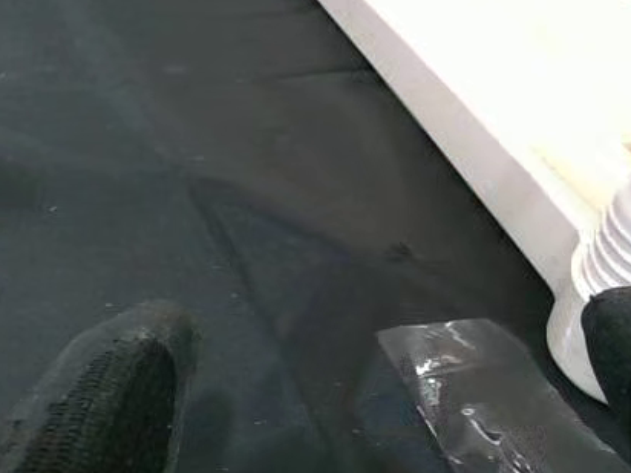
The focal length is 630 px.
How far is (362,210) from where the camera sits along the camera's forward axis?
259 millimetres

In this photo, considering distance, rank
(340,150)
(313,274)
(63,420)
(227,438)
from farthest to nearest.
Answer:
1. (340,150)
2. (313,274)
3. (227,438)
4. (63,420)

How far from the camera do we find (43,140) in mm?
282

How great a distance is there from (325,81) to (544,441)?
0.23 metres

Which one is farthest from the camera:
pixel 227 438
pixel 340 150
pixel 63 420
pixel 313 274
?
pixel 340 150

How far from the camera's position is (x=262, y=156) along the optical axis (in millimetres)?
284

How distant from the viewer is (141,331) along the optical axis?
0.09 metres

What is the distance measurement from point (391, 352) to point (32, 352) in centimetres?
11.2

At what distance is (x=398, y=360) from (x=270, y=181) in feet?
0.34

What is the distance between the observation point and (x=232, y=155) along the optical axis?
0.28m

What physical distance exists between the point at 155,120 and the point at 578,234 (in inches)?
7.69

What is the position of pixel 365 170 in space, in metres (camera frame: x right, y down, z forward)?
(0.023, -0.029, 0.282)

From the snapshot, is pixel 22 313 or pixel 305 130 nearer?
pixel 22 313

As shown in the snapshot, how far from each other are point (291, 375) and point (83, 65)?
0.22 m

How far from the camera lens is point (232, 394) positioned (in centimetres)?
19.0

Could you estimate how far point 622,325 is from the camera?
0.09 meters

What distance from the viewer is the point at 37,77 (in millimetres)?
324

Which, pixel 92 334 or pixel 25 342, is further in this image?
pixel 25 342

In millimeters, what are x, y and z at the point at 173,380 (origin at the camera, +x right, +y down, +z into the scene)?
(-20, 20, 88)

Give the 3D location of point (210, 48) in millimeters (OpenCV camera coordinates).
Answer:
(-59, -106, 362)

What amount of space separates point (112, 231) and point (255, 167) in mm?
68

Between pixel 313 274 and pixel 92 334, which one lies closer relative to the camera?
pixel 92 334

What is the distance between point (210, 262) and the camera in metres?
0.23
